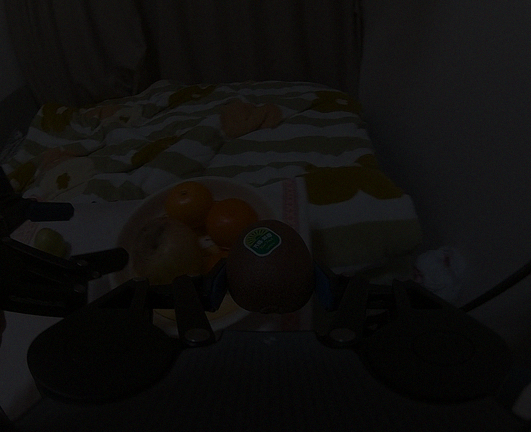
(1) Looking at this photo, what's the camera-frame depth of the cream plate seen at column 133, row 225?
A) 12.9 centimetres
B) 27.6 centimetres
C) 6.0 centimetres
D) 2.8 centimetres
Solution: B) 27.6 centimetres
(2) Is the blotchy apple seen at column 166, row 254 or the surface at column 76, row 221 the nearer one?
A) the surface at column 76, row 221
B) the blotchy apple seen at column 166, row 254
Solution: B) the blotchy apple seen at column 166, row 254
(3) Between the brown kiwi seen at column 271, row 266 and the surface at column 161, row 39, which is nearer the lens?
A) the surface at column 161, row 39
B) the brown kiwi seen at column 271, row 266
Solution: B) the brown kiwi seen at column 271, row 266
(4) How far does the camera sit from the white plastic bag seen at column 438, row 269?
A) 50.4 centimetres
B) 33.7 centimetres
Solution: A) 50.4 centimetres
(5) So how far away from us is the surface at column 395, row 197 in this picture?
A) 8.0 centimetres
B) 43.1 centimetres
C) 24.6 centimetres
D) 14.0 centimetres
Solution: B) 43.1 centimetres
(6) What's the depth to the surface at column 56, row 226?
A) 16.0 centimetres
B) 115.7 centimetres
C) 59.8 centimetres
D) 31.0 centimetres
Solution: D) 31.0 centimetres
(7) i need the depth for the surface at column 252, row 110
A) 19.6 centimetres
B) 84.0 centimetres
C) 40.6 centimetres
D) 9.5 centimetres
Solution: B) 84.0 centimetres
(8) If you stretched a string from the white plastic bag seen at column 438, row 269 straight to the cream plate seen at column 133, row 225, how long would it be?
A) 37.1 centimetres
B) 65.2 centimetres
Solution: B) 65.2 centimetres
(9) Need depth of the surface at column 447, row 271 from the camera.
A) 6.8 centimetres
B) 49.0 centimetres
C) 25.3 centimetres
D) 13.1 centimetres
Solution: B) 49.0 centimetres
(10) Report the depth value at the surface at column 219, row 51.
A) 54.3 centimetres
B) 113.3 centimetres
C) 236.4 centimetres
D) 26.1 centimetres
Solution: B) 113.3 centimetres
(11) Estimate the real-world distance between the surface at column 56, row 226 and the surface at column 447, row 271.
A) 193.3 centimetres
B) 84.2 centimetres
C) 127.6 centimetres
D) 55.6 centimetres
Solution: B) 84.2 centimetres
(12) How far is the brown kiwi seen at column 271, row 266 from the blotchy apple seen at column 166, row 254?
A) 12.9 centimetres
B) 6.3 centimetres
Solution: A) 12.9 centimetres
